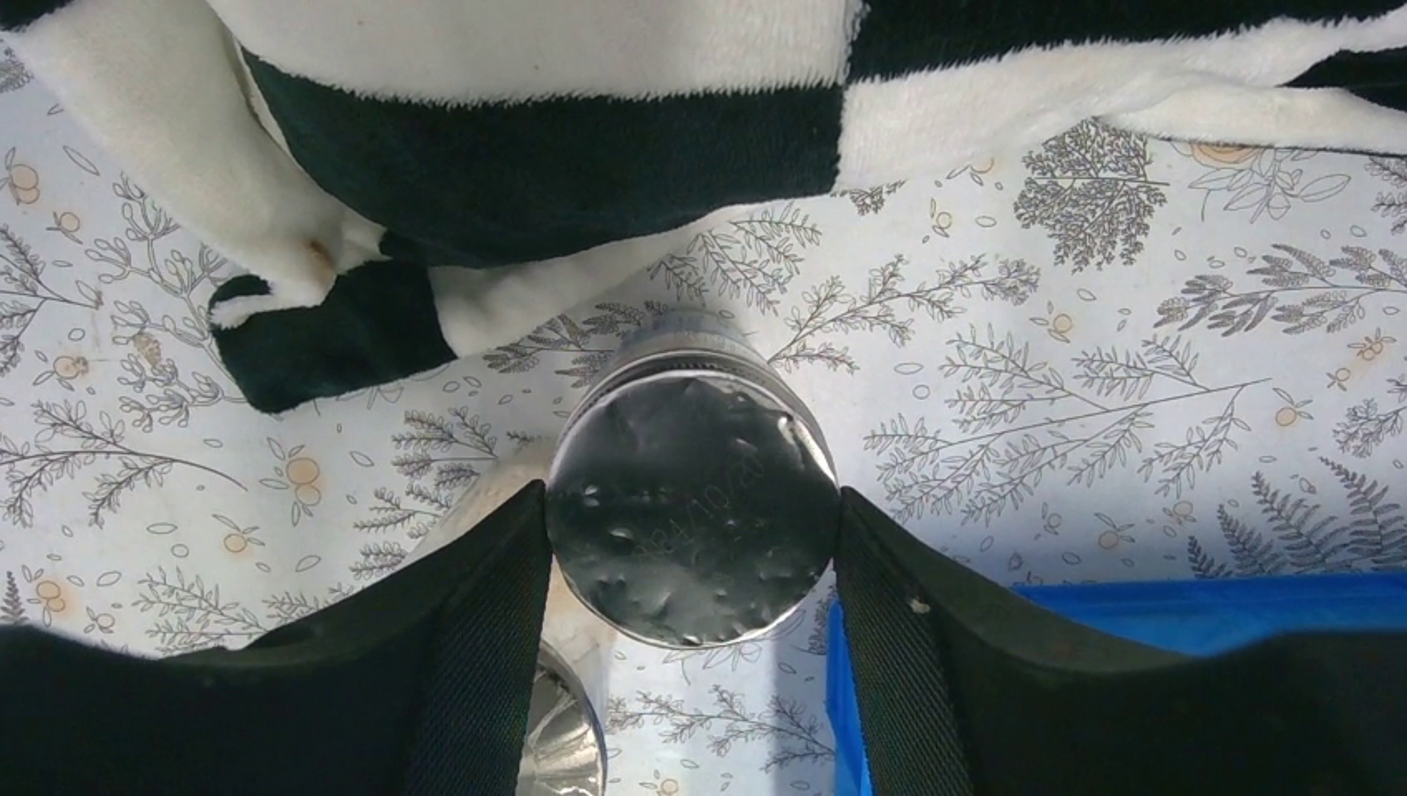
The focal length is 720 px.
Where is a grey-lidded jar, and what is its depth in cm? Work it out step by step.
Position in the image: (691, 485)
Edges: (579, 406), (814, 582)
Apparent size = sqrt((814 - 579)^2 + (582 - 406)^2) = 294 px
Physical size: about 5.5 cm
Depth = focal length * physical size / apparent size = 720 * 5.5 / 294 = 13.5 cm
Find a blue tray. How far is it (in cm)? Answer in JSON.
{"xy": [1198, 617], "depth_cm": 27.2}
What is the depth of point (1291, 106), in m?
0.254
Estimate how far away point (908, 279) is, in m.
0.277
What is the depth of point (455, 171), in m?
0.157
